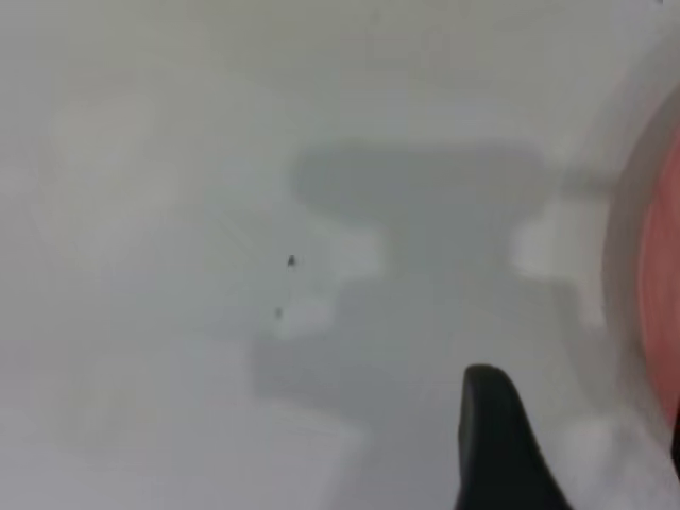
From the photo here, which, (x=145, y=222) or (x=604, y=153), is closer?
(x=604, y=153)

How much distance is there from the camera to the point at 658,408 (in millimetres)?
241

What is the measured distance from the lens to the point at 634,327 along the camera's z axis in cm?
24.1

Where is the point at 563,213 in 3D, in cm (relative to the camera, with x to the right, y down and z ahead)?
(8.0, -1.9, 24.3)

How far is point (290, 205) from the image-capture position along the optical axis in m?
0.255

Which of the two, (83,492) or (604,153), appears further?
(83,492)

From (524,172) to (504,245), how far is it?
28mm

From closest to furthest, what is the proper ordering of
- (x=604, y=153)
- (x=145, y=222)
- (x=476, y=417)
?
(x=476, y=417) → (x=604, y=153) → (x=145, y=222)

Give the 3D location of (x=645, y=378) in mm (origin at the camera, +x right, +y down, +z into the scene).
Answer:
(110, 43, 242)

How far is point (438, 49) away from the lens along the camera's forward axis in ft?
0.810

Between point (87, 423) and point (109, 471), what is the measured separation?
21mm

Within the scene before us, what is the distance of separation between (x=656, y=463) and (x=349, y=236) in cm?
14.2

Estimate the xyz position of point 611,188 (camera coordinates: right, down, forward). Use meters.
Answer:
(0.097, -0.027, 0.241)

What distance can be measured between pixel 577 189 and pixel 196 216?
147mm

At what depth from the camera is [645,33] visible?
0.239 meters

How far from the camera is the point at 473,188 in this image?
24.7cm

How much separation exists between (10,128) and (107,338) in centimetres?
9.4

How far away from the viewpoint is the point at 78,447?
0.878ft

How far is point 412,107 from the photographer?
249 mm

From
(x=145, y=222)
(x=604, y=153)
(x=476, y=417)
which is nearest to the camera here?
(x=476, y=417)

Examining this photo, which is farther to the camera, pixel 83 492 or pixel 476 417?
pixel 83 492

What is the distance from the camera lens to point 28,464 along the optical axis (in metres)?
0.270

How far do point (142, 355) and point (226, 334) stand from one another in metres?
0.036
